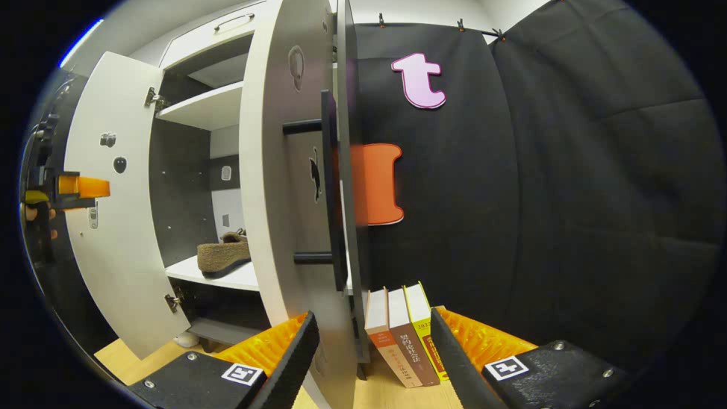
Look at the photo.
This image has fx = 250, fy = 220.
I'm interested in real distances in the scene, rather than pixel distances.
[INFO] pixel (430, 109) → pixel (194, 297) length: 1.071 meters
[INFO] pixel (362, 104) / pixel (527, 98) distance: 0.668 meters
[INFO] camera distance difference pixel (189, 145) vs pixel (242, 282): 0.159 meters
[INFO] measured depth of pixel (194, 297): 0.535 meters
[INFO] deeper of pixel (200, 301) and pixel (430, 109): pixel (430, 109)
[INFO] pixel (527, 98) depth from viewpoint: 0.694 meters
